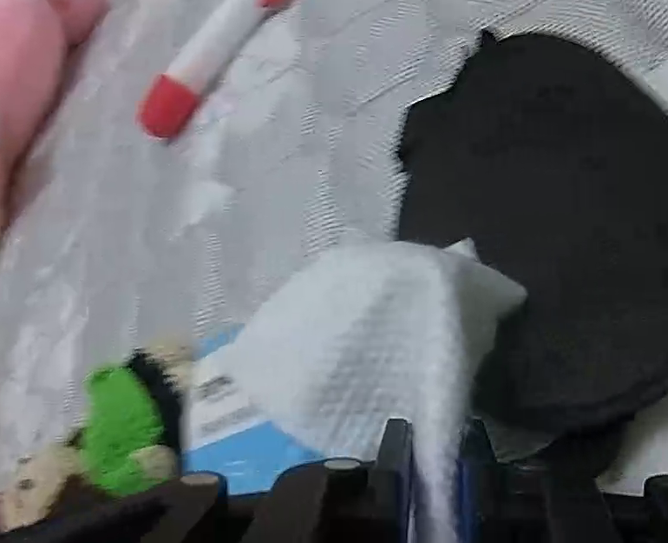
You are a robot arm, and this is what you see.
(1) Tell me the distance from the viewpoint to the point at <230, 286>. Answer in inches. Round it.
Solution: about 11 inches
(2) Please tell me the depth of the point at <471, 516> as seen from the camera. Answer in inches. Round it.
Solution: about 3 inches
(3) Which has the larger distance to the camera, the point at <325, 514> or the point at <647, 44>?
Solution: the point at <647, 44>
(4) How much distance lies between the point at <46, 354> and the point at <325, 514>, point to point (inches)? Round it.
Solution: about 15 inches
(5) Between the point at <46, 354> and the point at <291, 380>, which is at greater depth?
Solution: the point at <46, 354>
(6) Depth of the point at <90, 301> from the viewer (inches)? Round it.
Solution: about 15 inches
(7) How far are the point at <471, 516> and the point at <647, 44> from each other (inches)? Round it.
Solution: about 7 inches
